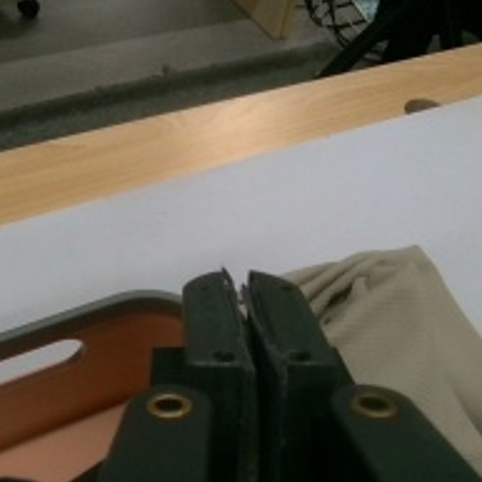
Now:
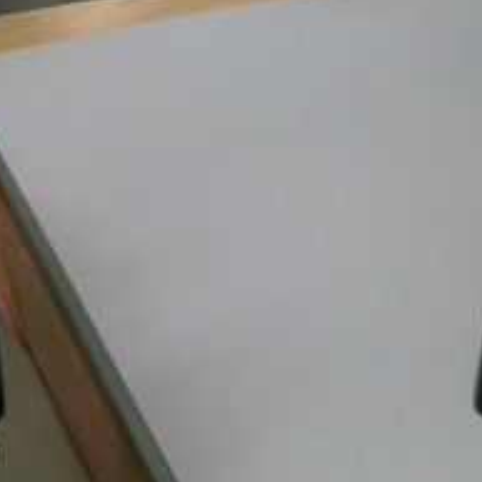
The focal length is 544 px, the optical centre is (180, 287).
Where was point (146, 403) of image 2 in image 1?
out of view
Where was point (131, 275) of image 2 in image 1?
hidden
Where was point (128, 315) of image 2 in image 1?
out of view
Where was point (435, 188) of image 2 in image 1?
out of view
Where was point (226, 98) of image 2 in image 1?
[370, 245]
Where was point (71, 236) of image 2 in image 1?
hidden
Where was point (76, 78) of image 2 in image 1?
[230, 217]
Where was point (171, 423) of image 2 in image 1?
out of view
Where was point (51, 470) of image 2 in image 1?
out of view
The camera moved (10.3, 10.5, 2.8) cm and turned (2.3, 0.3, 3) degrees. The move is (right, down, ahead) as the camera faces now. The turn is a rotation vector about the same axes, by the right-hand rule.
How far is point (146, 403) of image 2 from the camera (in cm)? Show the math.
Match in image 1: out of view, so can't triangulate
Estimated depth ~ 22.3 cm
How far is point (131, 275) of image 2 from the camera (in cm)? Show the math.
Match in image 1: hidden, so can't triangulate
Estimated depth ~ 26.5 cm
